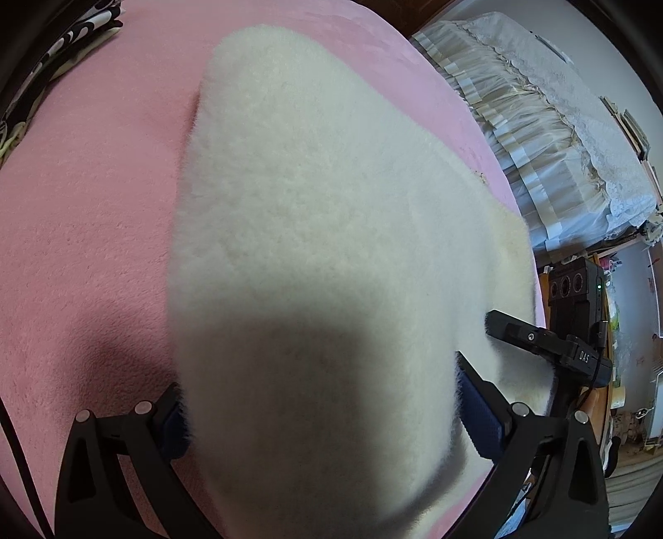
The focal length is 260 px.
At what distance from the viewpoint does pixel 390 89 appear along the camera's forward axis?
0.852 ft

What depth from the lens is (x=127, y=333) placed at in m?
0.075

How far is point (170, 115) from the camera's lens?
105 millimetres

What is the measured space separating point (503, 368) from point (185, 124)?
0.266 meters

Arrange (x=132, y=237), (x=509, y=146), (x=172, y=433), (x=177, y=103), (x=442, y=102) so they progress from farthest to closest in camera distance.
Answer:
(x=509, y=146)
(x=442, y=102)
(x=177, y=103)
(x=132, y=237)
(x=172, y=433)

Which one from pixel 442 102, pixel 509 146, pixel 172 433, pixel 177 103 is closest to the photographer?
pixel 172 433

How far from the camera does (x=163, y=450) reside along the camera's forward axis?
5.1 cm

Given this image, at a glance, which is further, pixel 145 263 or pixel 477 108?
pixel 477 108

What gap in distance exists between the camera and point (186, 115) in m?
0.111

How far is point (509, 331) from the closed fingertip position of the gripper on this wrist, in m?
0.120

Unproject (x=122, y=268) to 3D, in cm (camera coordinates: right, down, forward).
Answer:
(-8.5, -0.5, 7.9)

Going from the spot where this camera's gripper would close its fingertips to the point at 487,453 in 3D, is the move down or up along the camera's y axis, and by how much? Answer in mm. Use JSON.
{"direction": "down", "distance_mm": 22}

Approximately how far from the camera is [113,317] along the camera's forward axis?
7.3 centimetres

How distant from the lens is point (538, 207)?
0.679m

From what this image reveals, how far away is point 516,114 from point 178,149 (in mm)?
1169

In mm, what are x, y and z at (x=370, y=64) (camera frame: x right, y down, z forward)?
(59, -315, 268)

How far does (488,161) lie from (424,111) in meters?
0.190

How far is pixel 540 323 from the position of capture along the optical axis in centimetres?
31.6

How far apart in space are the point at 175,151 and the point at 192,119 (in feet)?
0.102

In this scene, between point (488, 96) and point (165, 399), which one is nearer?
point (165, 399)

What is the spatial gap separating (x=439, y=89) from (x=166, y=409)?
648 mm

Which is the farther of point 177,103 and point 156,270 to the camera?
point 177,103

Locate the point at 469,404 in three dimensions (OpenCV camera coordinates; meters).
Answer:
(0.054, 0.047, 0.079)

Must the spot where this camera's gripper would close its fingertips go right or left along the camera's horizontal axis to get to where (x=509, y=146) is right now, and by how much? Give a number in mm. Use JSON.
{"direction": "right", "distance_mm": 704}

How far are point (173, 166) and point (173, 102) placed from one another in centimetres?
6.1

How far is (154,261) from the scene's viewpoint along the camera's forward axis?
0.087 meters

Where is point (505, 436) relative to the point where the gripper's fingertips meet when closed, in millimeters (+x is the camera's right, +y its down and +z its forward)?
(53, 12, -78)
